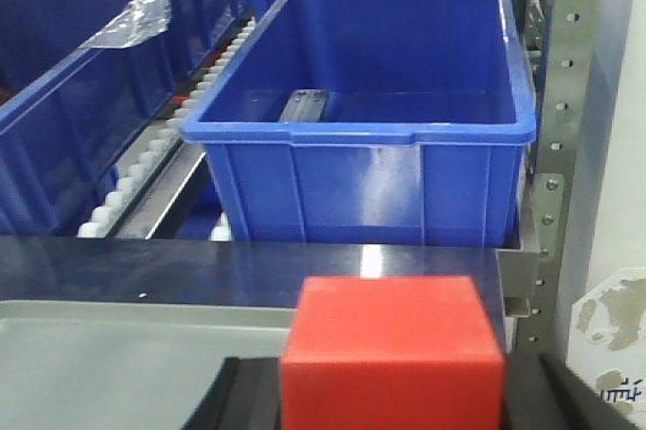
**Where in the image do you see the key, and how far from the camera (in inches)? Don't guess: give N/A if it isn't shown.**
N/A

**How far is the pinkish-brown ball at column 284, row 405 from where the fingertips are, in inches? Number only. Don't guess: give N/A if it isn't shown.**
N/A

